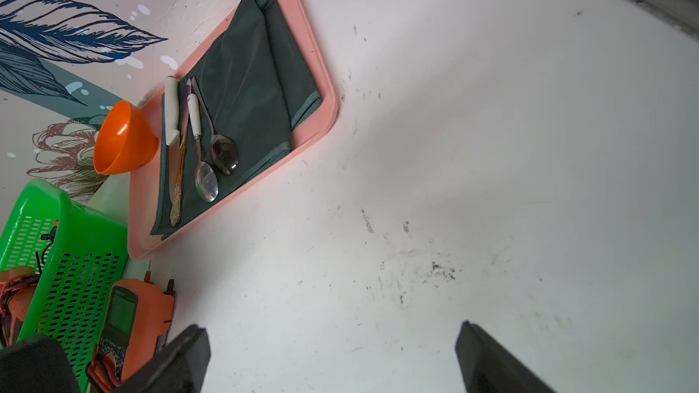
I want to know the distance between the gripper fingertips and the green basket seen at (x=87, y=253). In centimeters, please. Round it. Leave out the unit.
Answer: 42
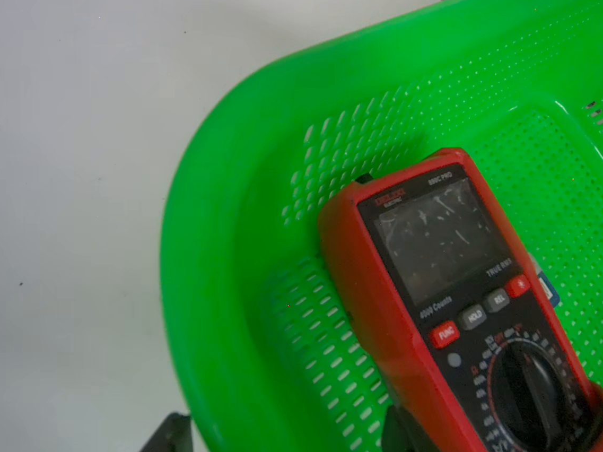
I want to know the distance between the gripper fingertips and the red multimeter seen at (x=455, y=323). In centimeters, please. Round it. Leave out the unit.
Answer: 8
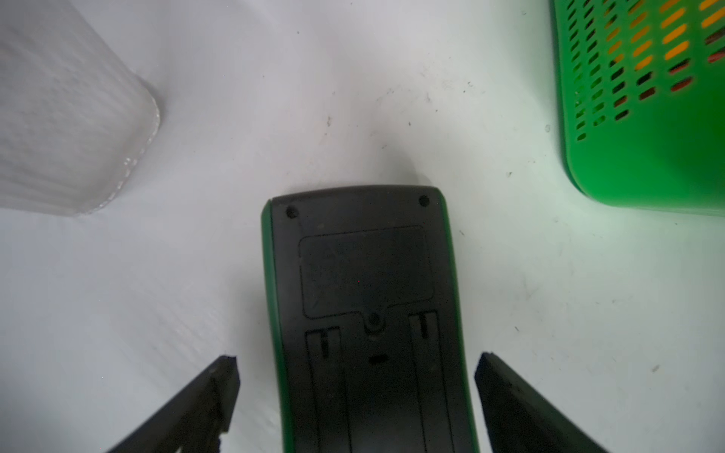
I want to know the distance between the gripper fingertips and the green basket seen at (x=640, y=52). In centimeters, please. Round it. Leave out the unit.
Answer: 19
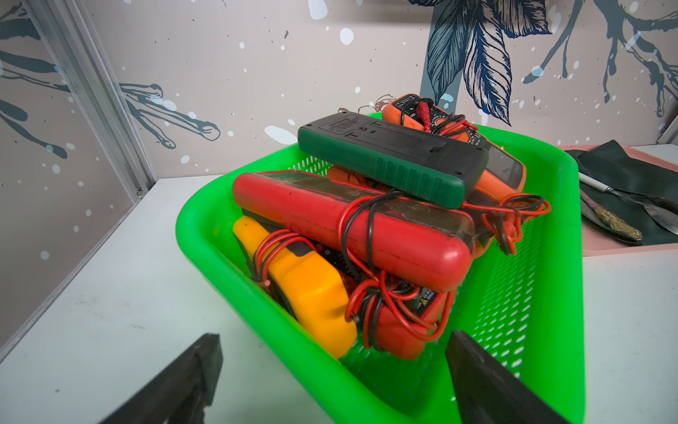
I want to know the distance between the gripper fingertips and the pink tray seen at (x=599, y=245). In centimeters, please. Round it. Leave out the unit.
Answer: 38
